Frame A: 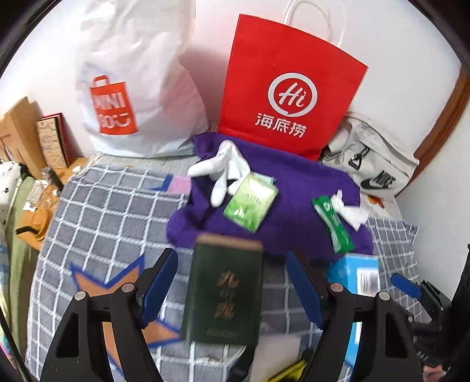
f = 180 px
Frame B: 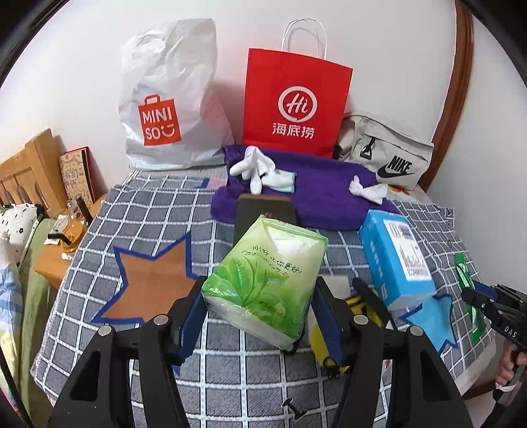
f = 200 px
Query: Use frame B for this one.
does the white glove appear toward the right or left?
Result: right
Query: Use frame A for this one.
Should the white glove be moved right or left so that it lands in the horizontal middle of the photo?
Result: left
